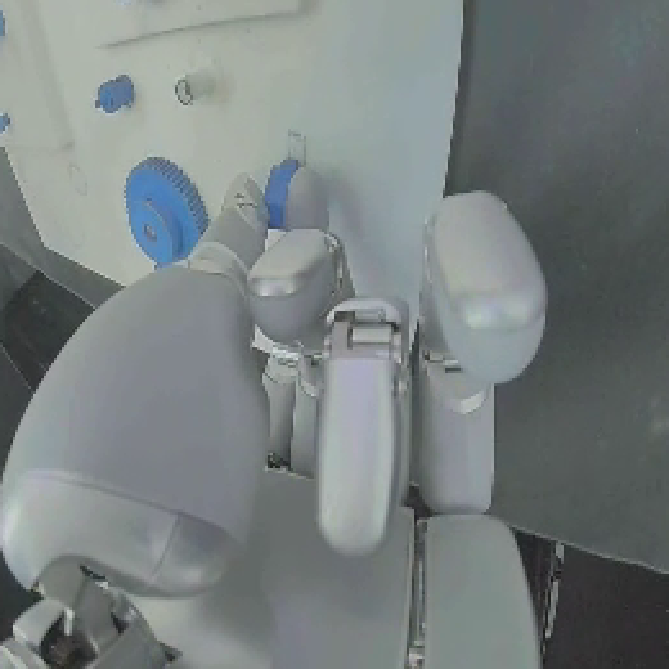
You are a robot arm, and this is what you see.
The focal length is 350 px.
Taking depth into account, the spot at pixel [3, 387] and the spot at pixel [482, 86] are 44.6 inches apart.
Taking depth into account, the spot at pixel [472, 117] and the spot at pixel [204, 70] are 4.3 inches apart.
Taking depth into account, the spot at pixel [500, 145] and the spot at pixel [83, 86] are 8.6 inches apart.
